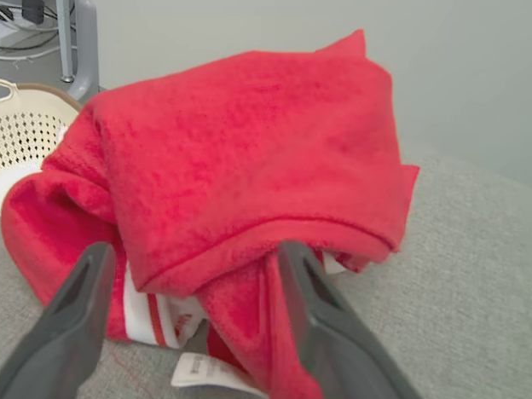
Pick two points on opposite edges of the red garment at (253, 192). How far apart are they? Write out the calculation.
Real span: about 13.1 cm
Edge pixels: (83, 111), (387, 256)
Span in pixels = sqrt((387 - 83)^2 + (256 - 111)^2) = 337 px
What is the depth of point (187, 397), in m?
0.152
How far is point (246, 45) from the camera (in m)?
0.654
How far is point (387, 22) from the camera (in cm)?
54.1
